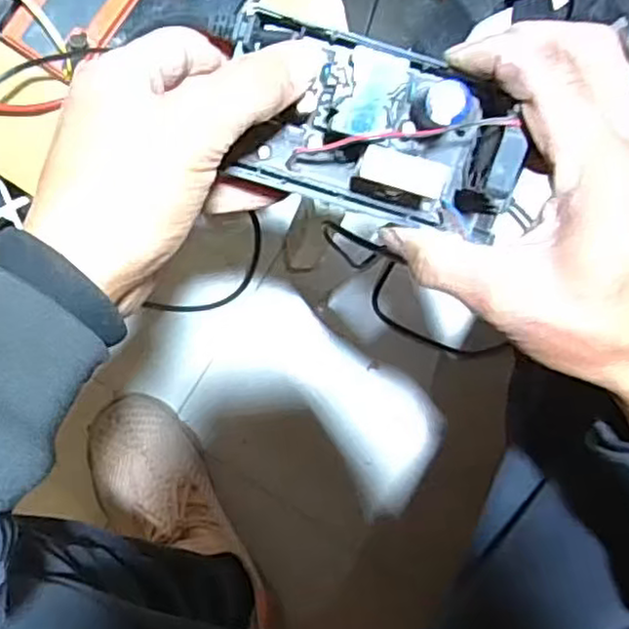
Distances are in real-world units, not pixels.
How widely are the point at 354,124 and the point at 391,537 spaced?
1.810 ft

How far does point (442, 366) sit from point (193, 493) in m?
0.278

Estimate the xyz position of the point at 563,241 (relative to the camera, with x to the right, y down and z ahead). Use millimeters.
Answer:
(94, -29, 278)

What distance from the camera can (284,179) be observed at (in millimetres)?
309

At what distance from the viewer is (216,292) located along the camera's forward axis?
712 millimetres

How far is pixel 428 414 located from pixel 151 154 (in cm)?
53.7

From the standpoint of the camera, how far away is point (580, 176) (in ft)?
0.880

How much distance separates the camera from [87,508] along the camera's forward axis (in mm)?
704

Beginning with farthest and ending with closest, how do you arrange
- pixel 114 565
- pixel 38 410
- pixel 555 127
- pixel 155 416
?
pixel 155 416, pixel 114 565, pixel 555 127, pixel 38 410

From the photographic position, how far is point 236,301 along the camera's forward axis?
2.331ft

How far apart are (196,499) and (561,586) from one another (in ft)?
1.123

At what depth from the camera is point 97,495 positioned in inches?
27.25

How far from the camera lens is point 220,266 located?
28.41 inches

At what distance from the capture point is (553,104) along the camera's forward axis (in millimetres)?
266

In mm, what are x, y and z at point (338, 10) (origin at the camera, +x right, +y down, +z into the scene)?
(18, -237, 535)

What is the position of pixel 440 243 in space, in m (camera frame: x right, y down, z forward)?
(0.052, -0.030, 0.298)

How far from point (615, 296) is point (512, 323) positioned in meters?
0.038

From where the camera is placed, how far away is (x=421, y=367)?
0.728 m

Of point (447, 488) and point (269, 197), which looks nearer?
point (269, 197)

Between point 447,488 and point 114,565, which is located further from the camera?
point 447,488

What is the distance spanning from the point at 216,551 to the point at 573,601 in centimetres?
31.9

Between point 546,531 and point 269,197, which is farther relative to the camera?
point 546,531

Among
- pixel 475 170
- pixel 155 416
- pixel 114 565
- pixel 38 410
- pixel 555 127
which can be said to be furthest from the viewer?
pixel 155 416
